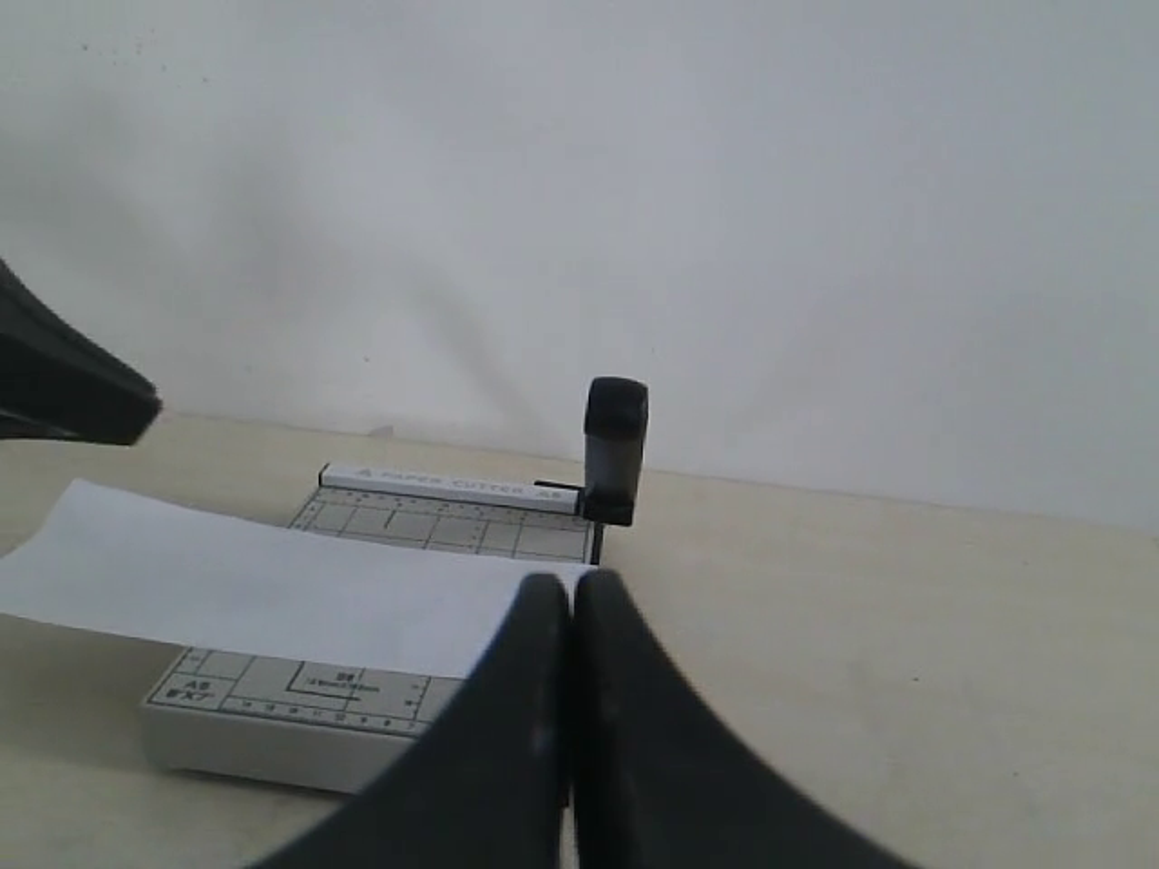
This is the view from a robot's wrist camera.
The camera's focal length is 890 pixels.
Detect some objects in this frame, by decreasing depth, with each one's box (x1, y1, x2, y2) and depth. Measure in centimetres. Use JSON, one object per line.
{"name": "white paper sheet", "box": [0, 482, 590, 677], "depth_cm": 45.9}
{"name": "paper cutter", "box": [141, 378, 643, 793], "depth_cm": 37.4}

